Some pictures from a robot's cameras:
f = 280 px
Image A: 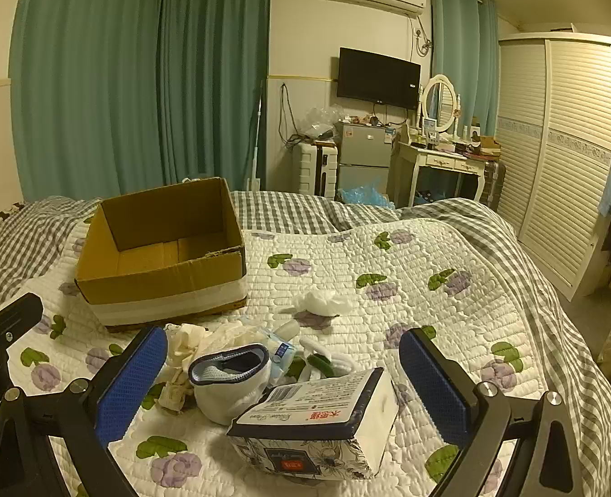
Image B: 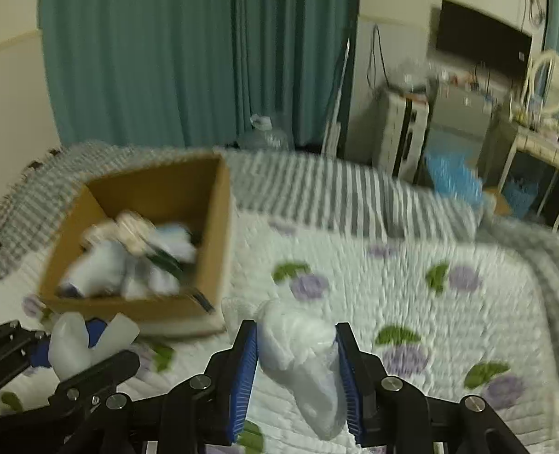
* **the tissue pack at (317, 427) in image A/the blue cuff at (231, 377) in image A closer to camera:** the tissue pack
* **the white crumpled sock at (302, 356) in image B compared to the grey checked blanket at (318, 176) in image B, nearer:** the white crumpled sock
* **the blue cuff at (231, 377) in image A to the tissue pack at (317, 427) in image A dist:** 3 inches
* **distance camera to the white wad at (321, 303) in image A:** 14 inches
